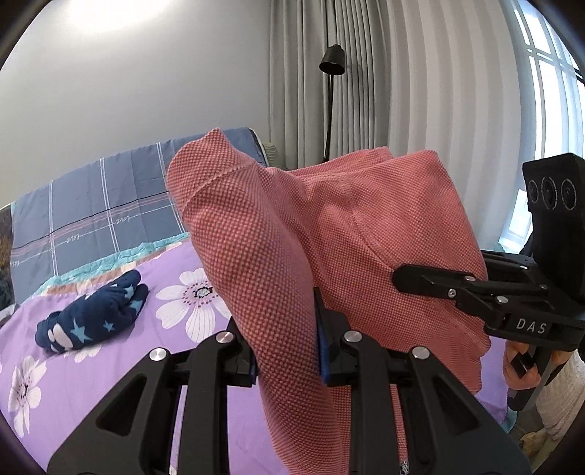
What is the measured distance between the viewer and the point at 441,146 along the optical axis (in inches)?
32.03

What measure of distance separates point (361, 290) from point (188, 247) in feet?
2.168

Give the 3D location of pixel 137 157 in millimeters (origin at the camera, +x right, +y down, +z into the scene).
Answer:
(-729, -384, 847)

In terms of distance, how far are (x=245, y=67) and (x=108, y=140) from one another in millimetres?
1019

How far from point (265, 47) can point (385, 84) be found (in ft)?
3.308

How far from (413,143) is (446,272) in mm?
1082

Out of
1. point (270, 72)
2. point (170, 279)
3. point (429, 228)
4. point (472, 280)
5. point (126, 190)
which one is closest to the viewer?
point (472, 280)

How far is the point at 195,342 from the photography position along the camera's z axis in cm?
33.6

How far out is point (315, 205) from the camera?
0.149 m

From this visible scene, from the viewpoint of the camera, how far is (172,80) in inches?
37.22

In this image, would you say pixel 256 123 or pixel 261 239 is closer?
pixel 261 239

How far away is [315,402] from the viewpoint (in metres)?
0.069

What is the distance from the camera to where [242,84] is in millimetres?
1262

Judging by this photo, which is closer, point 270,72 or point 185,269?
point 185,269

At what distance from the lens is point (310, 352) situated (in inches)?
2.93

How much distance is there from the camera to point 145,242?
2.600ft

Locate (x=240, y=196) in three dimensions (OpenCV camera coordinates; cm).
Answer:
(-1.9, -1.6, 8.6)

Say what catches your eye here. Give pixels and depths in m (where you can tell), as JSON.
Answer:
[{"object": "floor lamp", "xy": [332, 61], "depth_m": 0.784}, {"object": "coral-red checked garment", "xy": [365, 219]}, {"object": "purple flowered sheet", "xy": [109, 383]}, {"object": "dark blue star-print garment", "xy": [91, 314]}]
